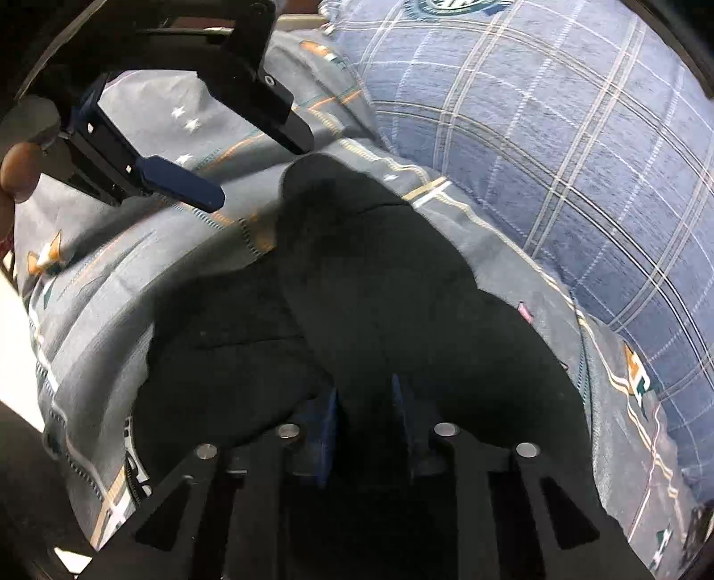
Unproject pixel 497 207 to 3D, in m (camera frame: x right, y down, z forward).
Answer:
(0.159, -0.118, 0.283)

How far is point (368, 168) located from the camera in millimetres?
272

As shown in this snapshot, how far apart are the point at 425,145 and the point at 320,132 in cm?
13.3

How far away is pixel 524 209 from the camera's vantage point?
0.261m

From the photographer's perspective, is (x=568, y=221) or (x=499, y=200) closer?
(x=568, y=221)

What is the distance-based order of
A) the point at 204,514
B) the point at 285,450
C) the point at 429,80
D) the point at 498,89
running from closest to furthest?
the point at 204,514, the point at 285,450, the point at 498,89, the point at 429,80

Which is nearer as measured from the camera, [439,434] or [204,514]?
[204,514]

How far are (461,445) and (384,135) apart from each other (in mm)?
385

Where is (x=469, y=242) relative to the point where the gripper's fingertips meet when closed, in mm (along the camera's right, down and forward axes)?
(96, -95, 103)

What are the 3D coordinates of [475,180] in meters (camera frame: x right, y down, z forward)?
(0.134, -0.152, 0.284)

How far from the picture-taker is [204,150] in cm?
20.5

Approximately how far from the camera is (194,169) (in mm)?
201

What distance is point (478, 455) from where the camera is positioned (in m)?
0.067

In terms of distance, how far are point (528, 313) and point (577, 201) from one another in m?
0.152

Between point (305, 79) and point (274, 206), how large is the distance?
0.761 feet

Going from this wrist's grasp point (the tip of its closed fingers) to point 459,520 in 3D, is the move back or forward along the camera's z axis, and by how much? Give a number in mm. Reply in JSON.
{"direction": "back", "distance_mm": 84}

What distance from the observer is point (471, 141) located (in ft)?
0.854

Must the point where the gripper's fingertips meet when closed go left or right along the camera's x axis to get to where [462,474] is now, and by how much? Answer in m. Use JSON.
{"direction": "right", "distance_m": 0.025}

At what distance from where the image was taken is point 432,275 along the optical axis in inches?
5.65

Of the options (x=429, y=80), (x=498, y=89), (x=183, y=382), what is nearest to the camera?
(x=183, y=382)

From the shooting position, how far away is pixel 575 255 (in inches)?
9.40

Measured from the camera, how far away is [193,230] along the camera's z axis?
18.3cm

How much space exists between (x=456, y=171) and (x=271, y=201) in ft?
0.739

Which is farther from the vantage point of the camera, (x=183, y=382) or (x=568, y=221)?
(x=568, y=221)

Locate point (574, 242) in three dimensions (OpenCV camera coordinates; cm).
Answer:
(23.5, -7.2, 23.2)

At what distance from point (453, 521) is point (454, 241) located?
22.0 centimetres

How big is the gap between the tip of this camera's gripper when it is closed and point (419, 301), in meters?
0.049
